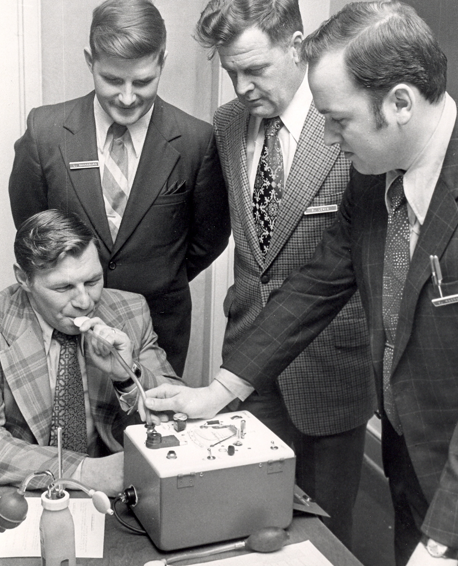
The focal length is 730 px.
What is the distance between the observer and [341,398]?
226 cm

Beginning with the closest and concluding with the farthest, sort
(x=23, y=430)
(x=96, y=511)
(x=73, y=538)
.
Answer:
(x=73, y=538), (x=96, y=511), (x=23, y=430)

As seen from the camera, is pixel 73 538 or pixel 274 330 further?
pixel 274 330

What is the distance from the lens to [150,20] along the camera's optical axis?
2071 mm

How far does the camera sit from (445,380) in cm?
148

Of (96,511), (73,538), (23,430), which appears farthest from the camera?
(23,430)

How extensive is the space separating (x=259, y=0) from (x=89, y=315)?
980 millimetres

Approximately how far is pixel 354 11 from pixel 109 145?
962 millimetres

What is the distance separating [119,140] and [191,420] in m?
0.90

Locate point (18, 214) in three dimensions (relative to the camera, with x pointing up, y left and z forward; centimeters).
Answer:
(20, 61, 212)

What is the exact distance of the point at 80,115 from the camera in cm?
214

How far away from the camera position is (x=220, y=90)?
2.28 m

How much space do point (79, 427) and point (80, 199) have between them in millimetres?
661

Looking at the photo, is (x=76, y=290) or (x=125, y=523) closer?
(x=125, y=523)

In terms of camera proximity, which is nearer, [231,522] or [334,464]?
[231,522]

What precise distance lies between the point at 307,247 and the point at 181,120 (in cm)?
55

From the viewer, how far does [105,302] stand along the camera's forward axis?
2.19 m

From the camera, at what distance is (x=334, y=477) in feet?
7.69

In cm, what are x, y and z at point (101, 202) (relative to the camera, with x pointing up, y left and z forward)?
(24, 38, 217)

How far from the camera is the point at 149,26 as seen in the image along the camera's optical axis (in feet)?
6.77

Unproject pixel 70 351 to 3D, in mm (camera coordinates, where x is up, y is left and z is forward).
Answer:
(-194, 450, 2080)

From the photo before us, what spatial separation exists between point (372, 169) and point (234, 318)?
3.12ft

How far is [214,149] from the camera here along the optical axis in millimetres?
2284
